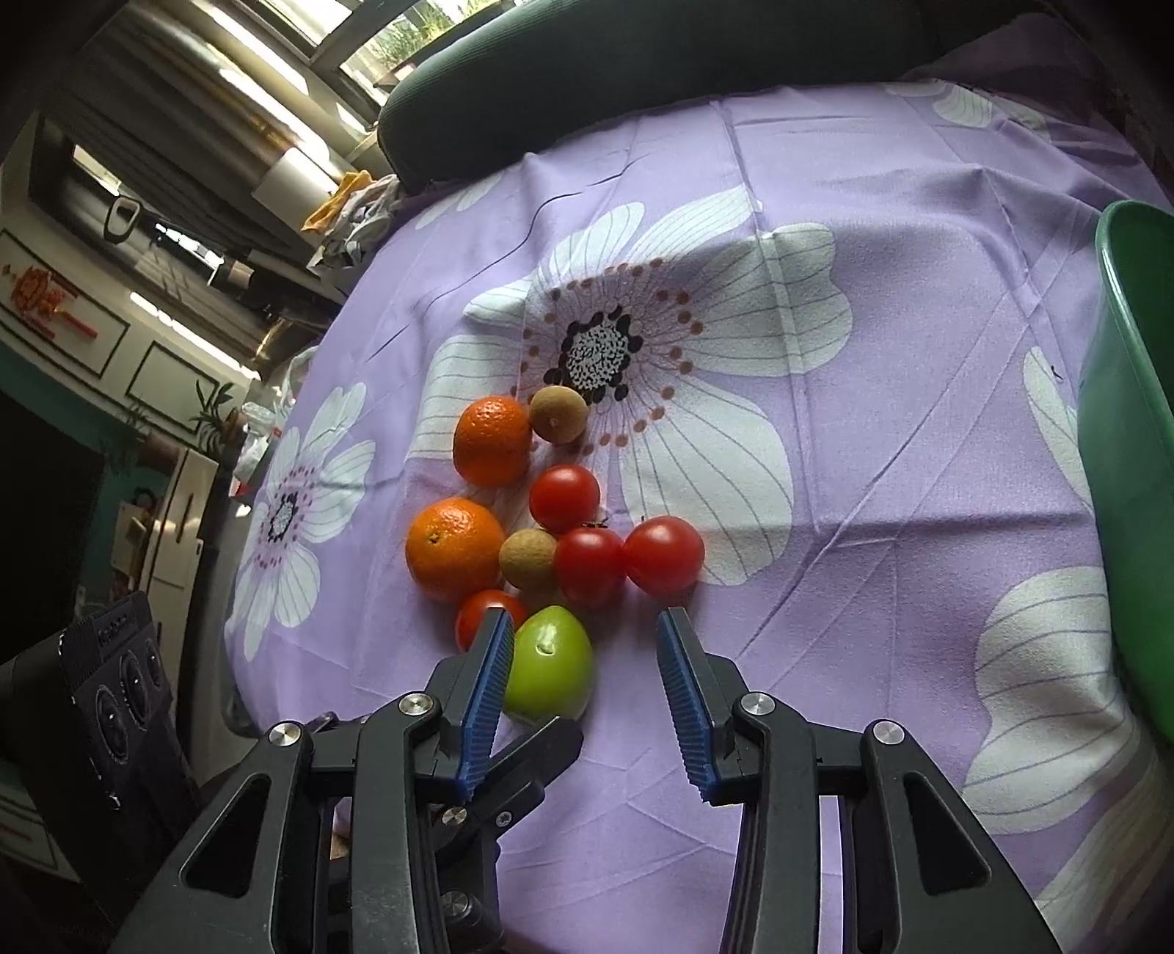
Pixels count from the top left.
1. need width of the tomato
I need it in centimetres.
2.8 cm
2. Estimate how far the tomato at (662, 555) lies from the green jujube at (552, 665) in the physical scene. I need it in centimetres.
5.2 cm
